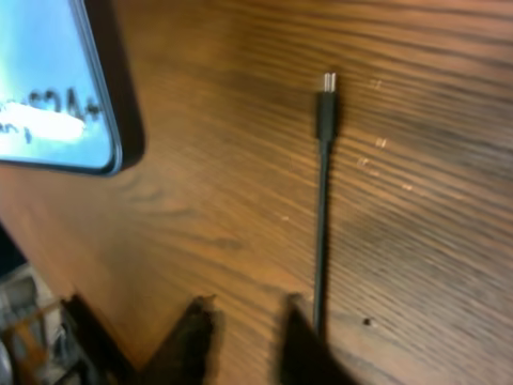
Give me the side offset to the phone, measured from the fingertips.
4.4 cm to the left.

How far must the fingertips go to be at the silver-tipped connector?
~10.3 cm.

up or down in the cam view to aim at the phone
Up.

